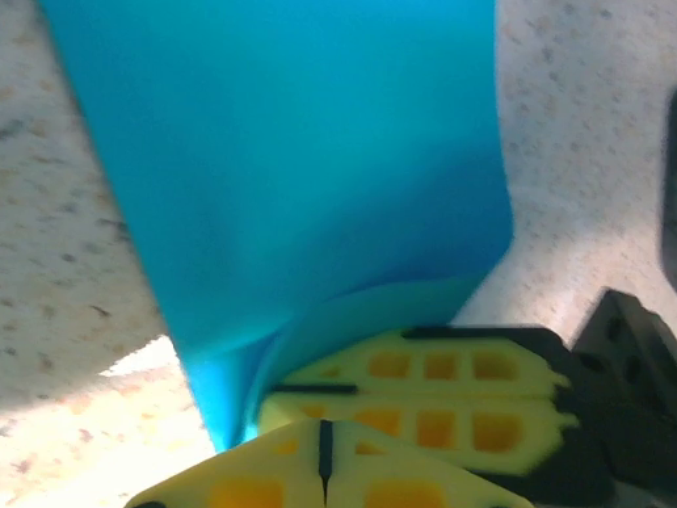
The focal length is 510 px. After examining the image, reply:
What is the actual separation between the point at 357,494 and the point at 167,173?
5.9 cm

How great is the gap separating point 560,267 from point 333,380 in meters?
0.121

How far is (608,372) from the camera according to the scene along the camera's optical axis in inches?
4.56

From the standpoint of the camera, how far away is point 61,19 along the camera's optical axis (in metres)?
0.068

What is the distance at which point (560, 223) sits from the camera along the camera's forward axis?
185 millimetres

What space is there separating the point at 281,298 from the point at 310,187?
0.083ft

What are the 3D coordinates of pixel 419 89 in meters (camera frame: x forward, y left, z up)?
(0.115, -0.018, 0.037)

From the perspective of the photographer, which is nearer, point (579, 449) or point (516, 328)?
point (579, 449)

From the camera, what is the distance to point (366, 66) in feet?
0.340

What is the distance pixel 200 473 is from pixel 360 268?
0.065m

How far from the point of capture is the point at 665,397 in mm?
106

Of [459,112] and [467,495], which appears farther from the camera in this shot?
[459,112]

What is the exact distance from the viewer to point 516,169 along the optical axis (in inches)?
6.03

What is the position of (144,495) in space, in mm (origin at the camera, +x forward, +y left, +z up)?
(64, 25, -31)

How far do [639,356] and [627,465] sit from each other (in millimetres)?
38

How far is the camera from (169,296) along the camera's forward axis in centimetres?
9.5

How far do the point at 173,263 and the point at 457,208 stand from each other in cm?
7.8

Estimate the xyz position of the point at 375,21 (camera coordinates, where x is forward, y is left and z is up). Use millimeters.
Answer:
(101, -7, 46)

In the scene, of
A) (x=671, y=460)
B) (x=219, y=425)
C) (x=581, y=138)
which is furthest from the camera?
(x=581, y=138)

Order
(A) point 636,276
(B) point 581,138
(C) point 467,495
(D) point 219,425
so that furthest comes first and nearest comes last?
1. (A) point 636,276
2. (B) point 581,138
3. (D) point 219,425
4. (C) point 467,495

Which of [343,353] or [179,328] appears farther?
[343,353]

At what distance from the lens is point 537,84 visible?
0.471 ft

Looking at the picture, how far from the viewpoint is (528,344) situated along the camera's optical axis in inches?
4.78
